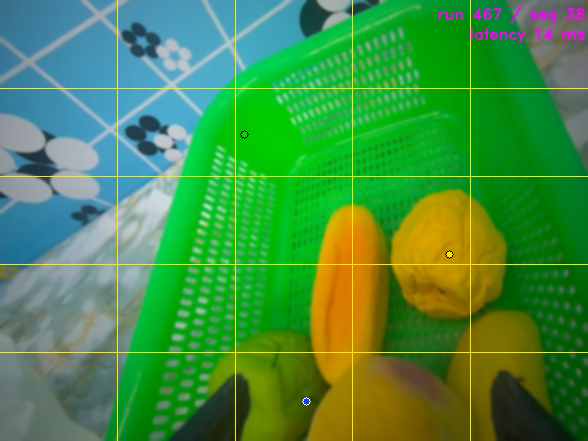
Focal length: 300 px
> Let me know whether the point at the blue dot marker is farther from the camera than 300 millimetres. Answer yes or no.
No
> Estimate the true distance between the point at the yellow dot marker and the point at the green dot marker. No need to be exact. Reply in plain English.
My estimate is 226 millimetres.
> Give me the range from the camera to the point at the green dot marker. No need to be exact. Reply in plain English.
The point at the green dot marker sits about 310 millimetres away.
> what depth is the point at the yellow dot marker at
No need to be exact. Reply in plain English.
152 millimetres from the camera.
